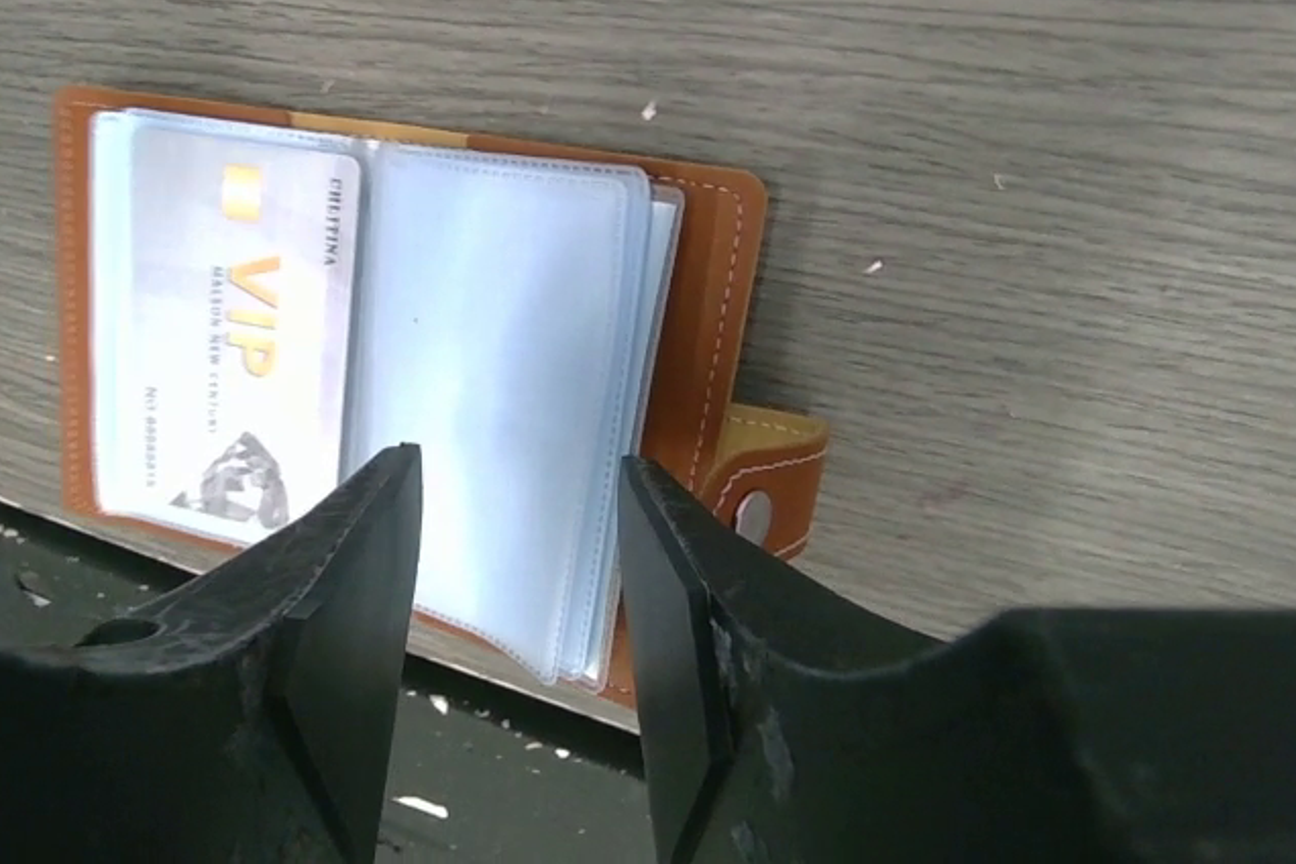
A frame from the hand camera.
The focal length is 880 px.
Between the pale credit card at <245, 206> and the card holder at <742, 451>, the one more in the foreground is the card holder.
Physically, the pale credit card at <245, 206> is about 3.5 in in length.
The direct distance between the pale credit card at <245, 206> and the card holder at <742, 451> works out to 4.5 in.
